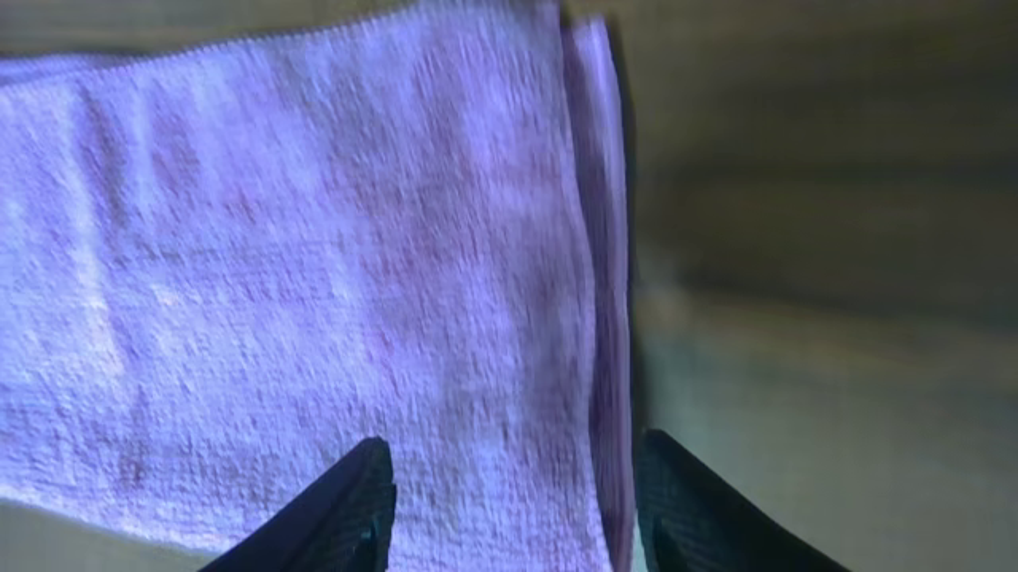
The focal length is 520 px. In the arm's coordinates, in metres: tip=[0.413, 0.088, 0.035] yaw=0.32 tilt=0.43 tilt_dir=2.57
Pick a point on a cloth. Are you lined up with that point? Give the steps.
Cloth: pixel (312, 223)
Going straight down, the gripper lands at: (544, 407)
Error right in the picture ~ -0.066 m
Error up in the picture ~ 0.047 m
Picture right, in the arm's axes = (cos(yaw), sin(yaw)) = (cos(0.32), sin(0.32)) = (0.949, 0.315)
Picture up, in the arm's axes = (-sin(yaw), cos(yaw)) = (-0.315, 0.949)
Move = error right * picture right + error up * picture up = -0.066 * (0.949, 0.315) + 0.047 * (-0.315, 0.949) = (-0.077, 0.024) m
Goal = tip + move = (0.413, 0.088) + (-0.077, 0.024) = (0.336, 0.112) m
Length of the move = sqrt((-0.077)**2 + 0.024**2) = 0.081 m
Lined up (within 0.02 m)? 0.081 >= 0.02, so no
